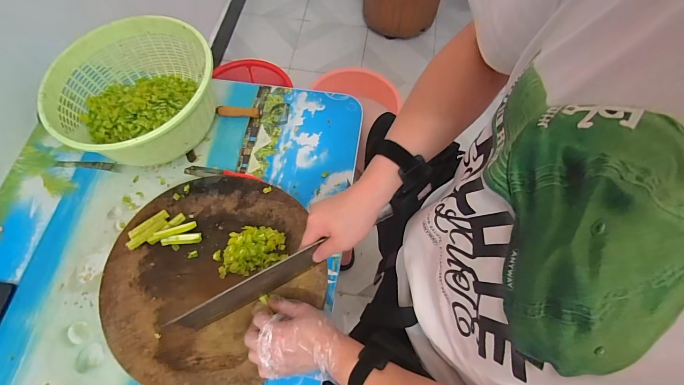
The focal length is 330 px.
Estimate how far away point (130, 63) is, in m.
0.530
